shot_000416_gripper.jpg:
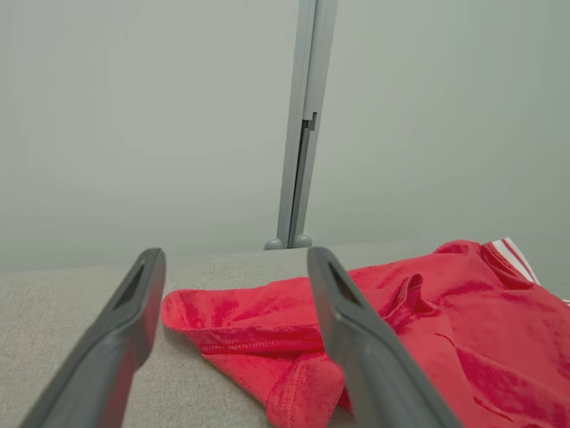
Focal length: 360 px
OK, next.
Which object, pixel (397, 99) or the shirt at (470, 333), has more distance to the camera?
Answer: Probably pixel (397, 99).
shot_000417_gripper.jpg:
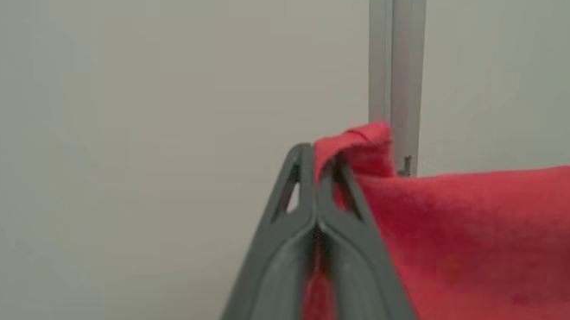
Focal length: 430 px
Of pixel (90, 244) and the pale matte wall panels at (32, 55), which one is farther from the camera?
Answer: Pixel (90, 244), by depth.
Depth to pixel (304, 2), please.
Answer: I'd estimate 33.1 centimeters.
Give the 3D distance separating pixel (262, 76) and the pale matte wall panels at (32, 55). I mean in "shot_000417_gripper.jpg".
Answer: Straight line: 15.3 centimeters.
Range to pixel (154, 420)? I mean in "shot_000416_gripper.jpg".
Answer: Maybe 21.9 centimeters.
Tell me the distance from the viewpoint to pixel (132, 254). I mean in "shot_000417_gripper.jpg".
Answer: Roughly 33.9 centimeters from the viewpoint.
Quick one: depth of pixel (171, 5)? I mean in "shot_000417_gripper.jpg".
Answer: Maybe 28.9 centimeters.
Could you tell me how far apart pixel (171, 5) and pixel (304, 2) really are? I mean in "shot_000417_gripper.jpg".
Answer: Approximately 10.4 centimeters.
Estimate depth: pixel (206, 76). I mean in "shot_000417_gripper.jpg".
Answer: Maybe 31.8 centimeters.
